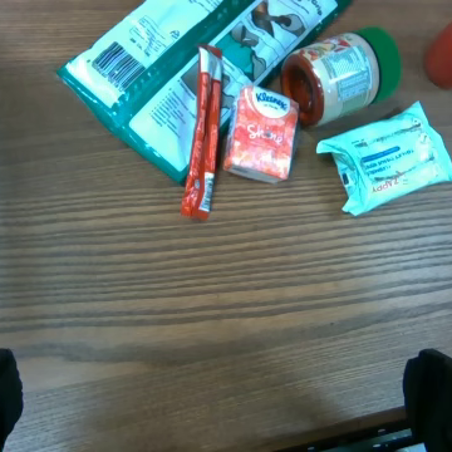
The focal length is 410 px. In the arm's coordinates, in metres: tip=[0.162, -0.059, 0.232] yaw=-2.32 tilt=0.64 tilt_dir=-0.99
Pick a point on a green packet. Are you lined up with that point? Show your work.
Green packet: pixel (132, 75)
Going straight down, the gripper lands at: (163, 314)
Gap right in the image ≈ -0.034 m
Gap up in the image ≈ 0.199 m
Image right, in the arm's axes = (cos(yaw), sin(yaw)) = (cos(-2.32), sin(-2.32)) = (-0.681, -0.732)
Image up, in the arm's axes = (-sin(yaw), cos(yaw)) = (0.732, -0.681)
Move = gap right × image right + gap up × image up = -0.034 × (-0.681, -0.732) + 0.199 × (0.732, -0.681) = (0.169, -0.111) m
New position = tip + move = (0.162, -0.059) + (0.169, -0.111) = (0.331, -0.170) m
Distance to move = √(0.169² + (-0.111)²) = 0.202 m
Lined up (within 0.02 m)? 0.202 ≥ 0.02, so no
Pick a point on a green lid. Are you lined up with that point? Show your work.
Green lid: pixel (374, 35)
Going straight down, the gripper lands at: (163, 314)
Gap right in the image ≈ 0.166 m
Gap up in the image ≈ 0.234 m
Image right, in the arm's axes = (cos(yaw), sin(yaw)) = (cos(-2.32), sin(-2.32)) = (-0.681, -0.732)
Image up, in the arm's axes = (-sin(yaw), cos(yaw)) = (0.732, -0.681)
Move = gap right × image right + gap up × image up = 0.166 × (-0.681, -0.732) + 0.234 × (0.732, -0.681) = (0.058, -0.281) m
New position = tip + move = (0.162, -0.059) + (0.058, -0.281) = (0.220, -0.340) m
Distance to move = √(0.058² + (-0.281)²) = 0.287 m
Lined up (within 0.02 m)? 0.287 ≥ 0.02, so no
